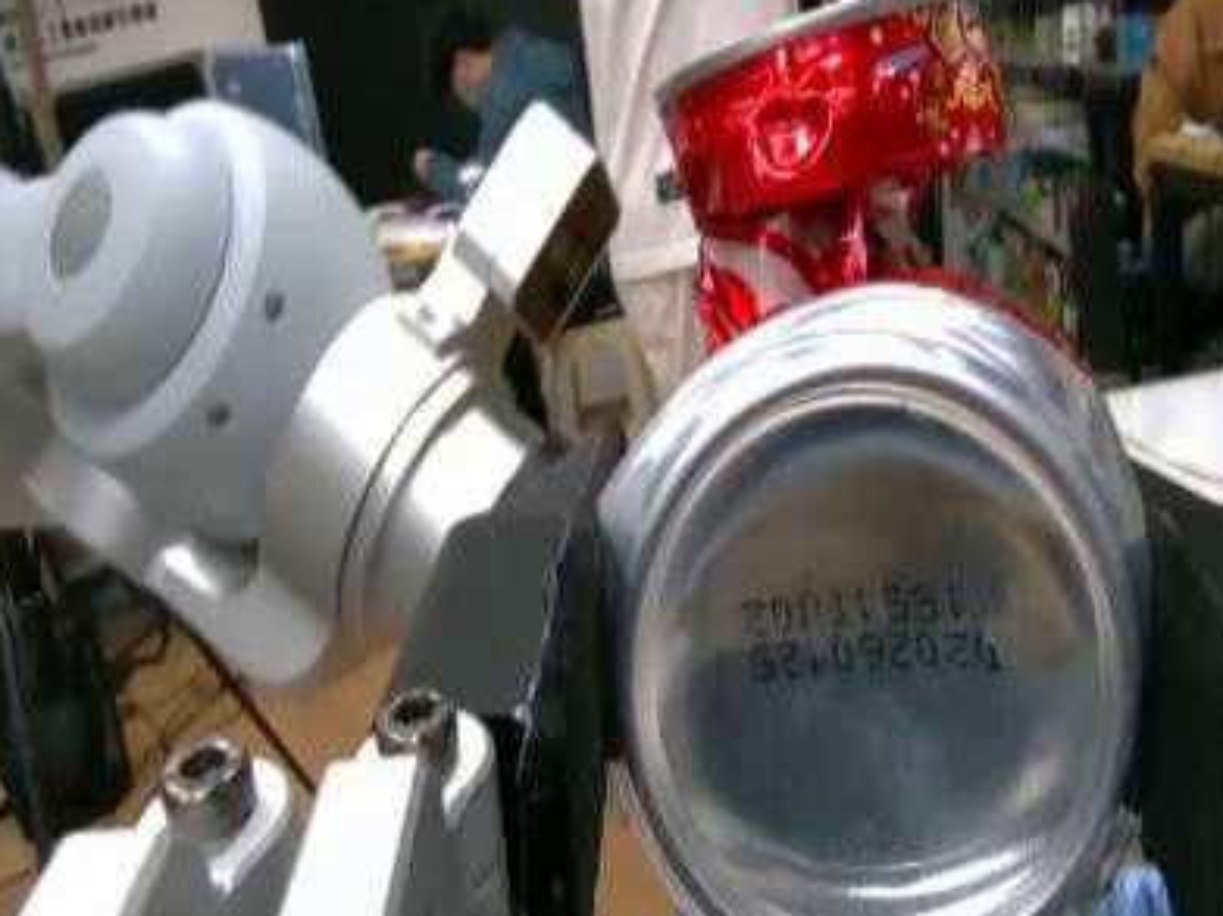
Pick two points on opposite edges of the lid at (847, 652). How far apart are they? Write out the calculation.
Real size ~ 5.6 cm
Edge pixels: (621, 675), (1140, 623)
Apparent size = sqrt((1140 - 621)**2 + (675 - 623)**2) = 522 px
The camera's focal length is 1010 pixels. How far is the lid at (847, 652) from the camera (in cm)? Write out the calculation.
Distance = focal length * real size / apparent size = 1010 * 5.6 / 522 = 10.8 cm
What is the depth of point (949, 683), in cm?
10.8
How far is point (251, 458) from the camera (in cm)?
26.1
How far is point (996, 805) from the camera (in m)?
0.109
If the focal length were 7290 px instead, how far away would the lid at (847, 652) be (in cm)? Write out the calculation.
Distance = focal length * real size / apparent size = 7290 * 5.6 / 522 = 78.2 cm
